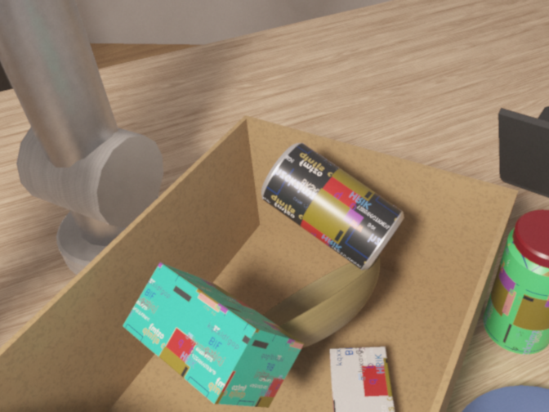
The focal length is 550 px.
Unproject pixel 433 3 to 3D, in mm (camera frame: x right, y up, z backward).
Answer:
(356, 453, -1209)

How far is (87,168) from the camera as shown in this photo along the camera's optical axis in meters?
0.581

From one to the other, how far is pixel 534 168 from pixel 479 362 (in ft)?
0.860

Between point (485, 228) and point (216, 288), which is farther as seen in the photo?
point (485, 228)

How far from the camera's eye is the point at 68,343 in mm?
469

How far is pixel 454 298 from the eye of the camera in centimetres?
61.5

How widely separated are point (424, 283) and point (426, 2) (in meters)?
0.819

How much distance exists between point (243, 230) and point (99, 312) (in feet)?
0.775

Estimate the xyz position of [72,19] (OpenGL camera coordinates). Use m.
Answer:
(-0.184, 0.170, -0.511)

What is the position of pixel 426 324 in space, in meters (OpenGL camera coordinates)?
(0.167, -0.130, -0.593)

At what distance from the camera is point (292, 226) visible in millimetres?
694

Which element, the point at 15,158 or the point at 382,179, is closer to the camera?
the point at 382,179

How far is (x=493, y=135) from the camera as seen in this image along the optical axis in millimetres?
839

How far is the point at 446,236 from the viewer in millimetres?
571

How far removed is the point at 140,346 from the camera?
56.5cm

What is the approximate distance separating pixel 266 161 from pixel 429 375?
0.294 m

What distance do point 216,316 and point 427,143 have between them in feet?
1.754

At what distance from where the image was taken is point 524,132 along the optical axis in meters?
0.597

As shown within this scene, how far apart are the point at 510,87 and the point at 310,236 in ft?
1.659

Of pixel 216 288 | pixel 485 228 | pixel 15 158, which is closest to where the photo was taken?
pixel 216 288

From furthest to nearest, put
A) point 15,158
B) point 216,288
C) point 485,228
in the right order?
point 15,158, point 485,228, point 216,288

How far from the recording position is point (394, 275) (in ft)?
2.123

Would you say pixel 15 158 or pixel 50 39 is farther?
pixel 15 158
